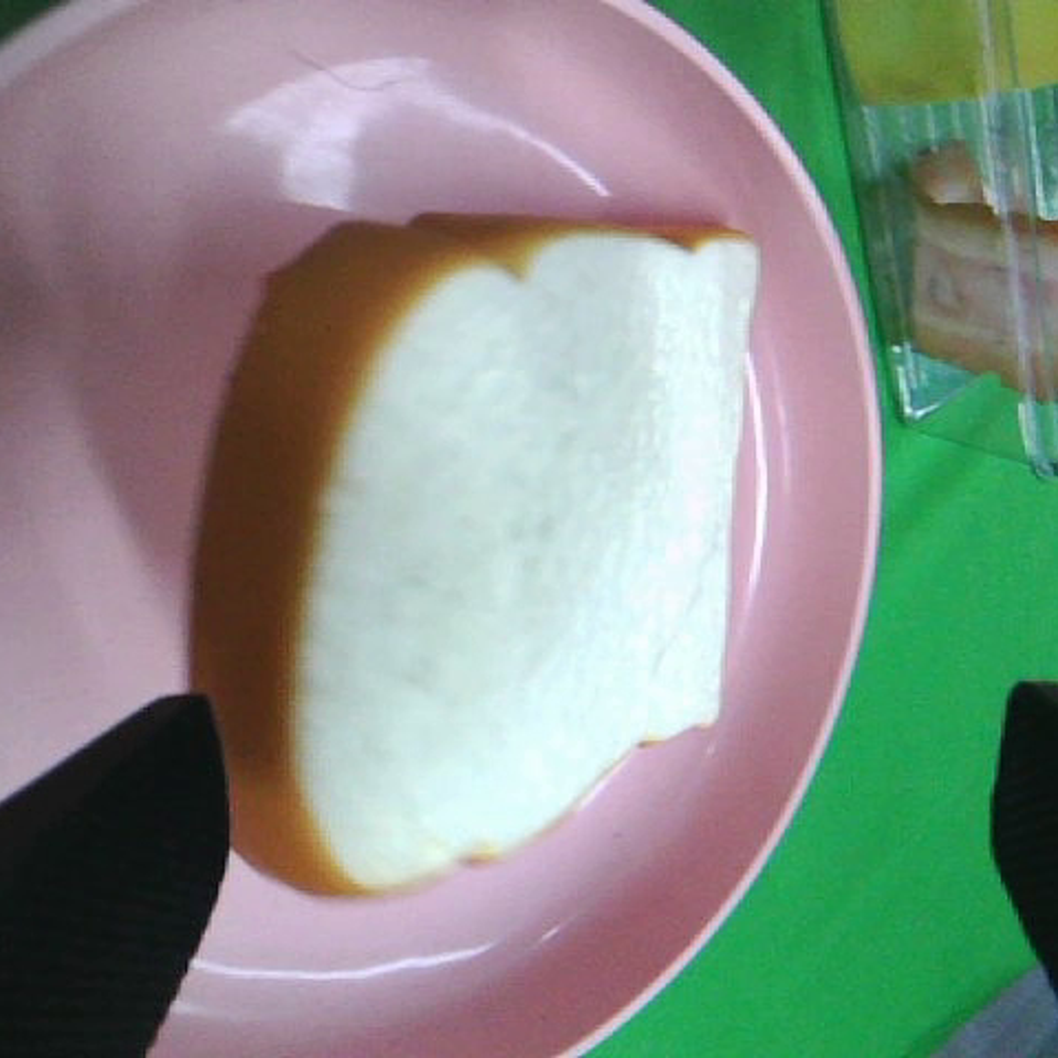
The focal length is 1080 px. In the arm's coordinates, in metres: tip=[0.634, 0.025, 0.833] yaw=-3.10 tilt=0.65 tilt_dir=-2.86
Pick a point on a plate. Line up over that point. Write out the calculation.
Plate: at (115, 175)
Where the gripper would land: (283, 561)
Gap right in the image ~ -0.024 m
Gap up in the image ~ 0.065 m
Image right, in the arm's axes = (cos(yaw), sin(yaw)) = (cos(-3.10), sin(-3.10)) = (-0.999, -0.042)
Image up, in the arm's axes = (-sin(yaw), cos(yaw)) = (0.042, -0.999)
Move = gap right * image right + gap up * image up = -0.024 * (-0.999, -0.042) + 0.065 * (0.042, -0.999) = (0.027, -0.064) m
New position = tip + move = (0.634, 0.025) + (0.027, -0.064) = (0.661, -0.039) m
Length of the move = sqrt(0.027**2 + (-0.064)**2) = 0.069 m
Already lined up (within 0.02 m)? 0.069 >= 0.02, so no
